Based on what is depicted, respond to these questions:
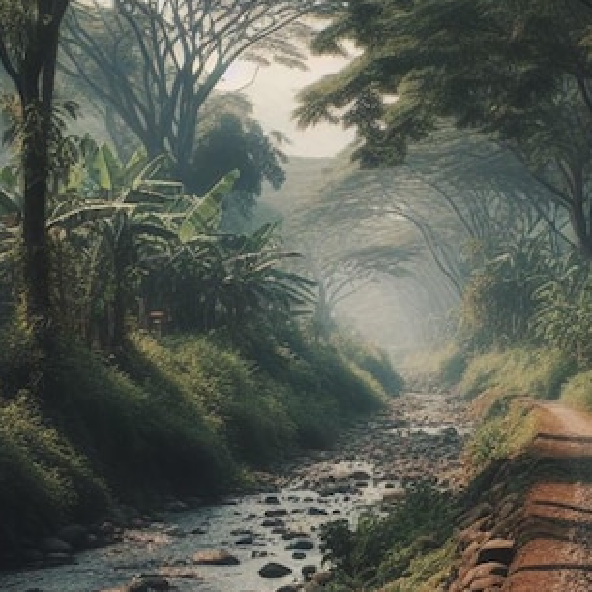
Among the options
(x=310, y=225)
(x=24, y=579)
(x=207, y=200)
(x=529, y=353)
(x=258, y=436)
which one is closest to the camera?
(x=24, y=579)

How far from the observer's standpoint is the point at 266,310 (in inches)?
1310

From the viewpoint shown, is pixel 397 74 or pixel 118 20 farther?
pixel 118 20

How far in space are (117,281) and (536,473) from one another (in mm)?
10954

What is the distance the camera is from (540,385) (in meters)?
30.5

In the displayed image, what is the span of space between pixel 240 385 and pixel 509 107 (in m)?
8.04

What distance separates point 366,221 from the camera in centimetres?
7172

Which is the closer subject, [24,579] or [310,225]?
[24,579]

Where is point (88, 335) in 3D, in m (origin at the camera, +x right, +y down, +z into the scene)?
(-3.69, 0.70, 22.08)

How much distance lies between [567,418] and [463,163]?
90.3 feet

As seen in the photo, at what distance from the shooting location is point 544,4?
2211 cm

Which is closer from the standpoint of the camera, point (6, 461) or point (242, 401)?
point (6, 461)

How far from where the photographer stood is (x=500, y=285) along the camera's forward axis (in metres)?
45.8

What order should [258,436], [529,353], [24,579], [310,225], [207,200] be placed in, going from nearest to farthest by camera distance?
[24,579] < [258,436] < [207,200] < [529,353] < [310,225]

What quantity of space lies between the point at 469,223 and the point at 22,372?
41956 mm

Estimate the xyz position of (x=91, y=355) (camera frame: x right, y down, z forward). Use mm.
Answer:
(-3267, 946, 19903)

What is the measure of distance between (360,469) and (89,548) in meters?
9.28

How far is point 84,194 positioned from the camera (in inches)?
1020

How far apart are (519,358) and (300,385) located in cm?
839

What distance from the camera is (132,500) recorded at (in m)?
18.0

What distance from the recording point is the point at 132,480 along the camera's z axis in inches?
728

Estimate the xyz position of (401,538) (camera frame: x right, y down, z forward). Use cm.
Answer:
(115, 265, 1322)

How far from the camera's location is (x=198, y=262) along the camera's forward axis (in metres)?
29.0
